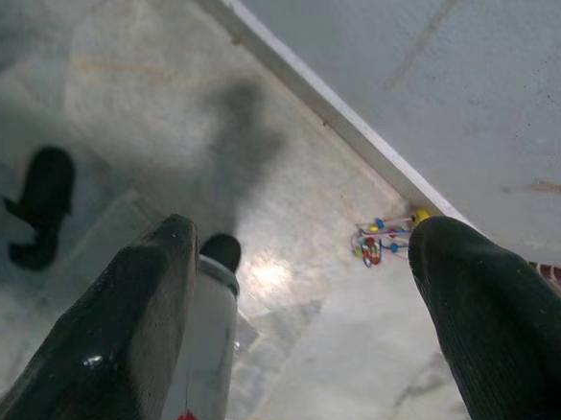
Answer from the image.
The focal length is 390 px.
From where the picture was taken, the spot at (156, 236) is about 0.08 m away.
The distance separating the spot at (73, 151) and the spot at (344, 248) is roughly 0.46 m.
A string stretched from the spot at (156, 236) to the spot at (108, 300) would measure 0.02 m.
